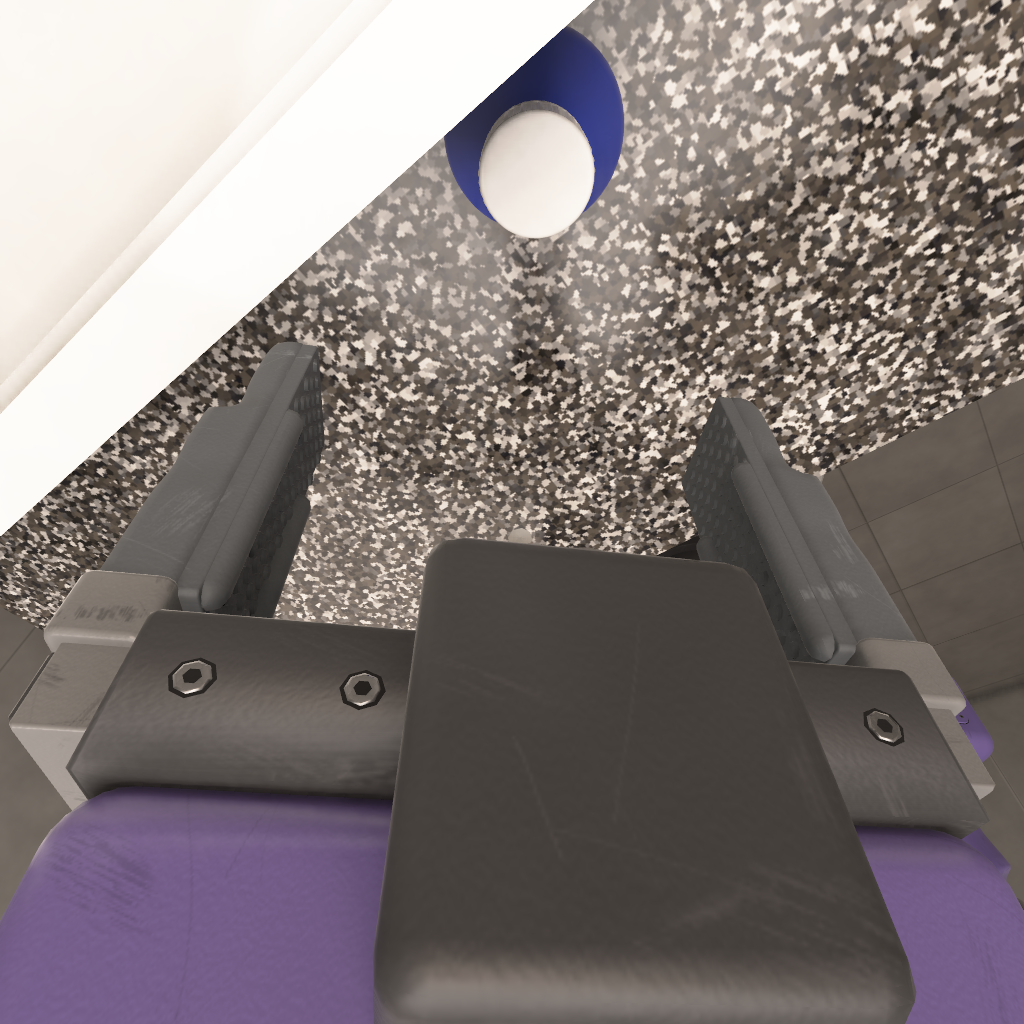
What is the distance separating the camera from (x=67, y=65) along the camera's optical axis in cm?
27.9

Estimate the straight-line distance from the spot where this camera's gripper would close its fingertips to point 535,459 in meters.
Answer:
0.287

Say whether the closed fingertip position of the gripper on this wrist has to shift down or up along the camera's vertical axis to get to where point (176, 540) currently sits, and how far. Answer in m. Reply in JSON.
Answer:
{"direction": "down", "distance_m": 0.027}

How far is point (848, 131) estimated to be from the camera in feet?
1.036

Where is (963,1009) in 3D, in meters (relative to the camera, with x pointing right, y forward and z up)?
(0.038, 0.053, -0.042)

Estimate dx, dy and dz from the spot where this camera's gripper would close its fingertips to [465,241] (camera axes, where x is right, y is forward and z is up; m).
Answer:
(-0.027, 0.195, 0.130)

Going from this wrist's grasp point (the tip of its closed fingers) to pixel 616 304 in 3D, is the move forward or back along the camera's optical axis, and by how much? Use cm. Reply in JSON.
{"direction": "forward", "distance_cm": 21.6}

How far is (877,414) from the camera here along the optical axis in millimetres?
416

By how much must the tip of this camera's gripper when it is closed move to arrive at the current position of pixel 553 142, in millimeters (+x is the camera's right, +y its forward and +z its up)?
(10, 8, 75)

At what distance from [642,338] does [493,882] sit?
0.382 meters

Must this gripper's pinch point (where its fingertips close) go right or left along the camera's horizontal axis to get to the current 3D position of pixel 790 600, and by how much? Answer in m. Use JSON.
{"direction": "right", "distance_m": 0.046}

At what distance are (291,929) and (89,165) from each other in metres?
0.376

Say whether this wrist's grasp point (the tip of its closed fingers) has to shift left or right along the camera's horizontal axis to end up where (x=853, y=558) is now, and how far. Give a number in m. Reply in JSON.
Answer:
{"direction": "right", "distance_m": 0.060}

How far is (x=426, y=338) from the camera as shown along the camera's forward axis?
0.388m

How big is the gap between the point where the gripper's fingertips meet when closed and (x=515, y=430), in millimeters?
273

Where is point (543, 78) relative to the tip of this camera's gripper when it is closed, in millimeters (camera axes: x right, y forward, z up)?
(9, 36, 111)

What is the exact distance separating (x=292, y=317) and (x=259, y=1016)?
0.387m

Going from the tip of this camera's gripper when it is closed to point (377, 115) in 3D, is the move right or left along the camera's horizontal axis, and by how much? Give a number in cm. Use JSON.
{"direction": "left", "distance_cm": 2.8}

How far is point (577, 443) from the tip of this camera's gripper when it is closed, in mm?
282

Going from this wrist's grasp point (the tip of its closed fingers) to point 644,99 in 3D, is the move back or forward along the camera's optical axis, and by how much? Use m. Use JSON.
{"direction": "forward", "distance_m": 0.152}
